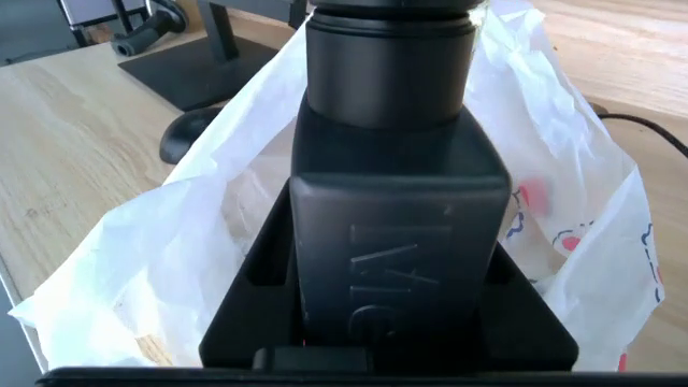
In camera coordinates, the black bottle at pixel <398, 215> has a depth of 6 cm.
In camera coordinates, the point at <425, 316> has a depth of 7 cm.
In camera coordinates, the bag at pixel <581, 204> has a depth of 20 cm.
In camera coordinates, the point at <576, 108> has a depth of 22 cm.
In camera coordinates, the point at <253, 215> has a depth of 25 cm.
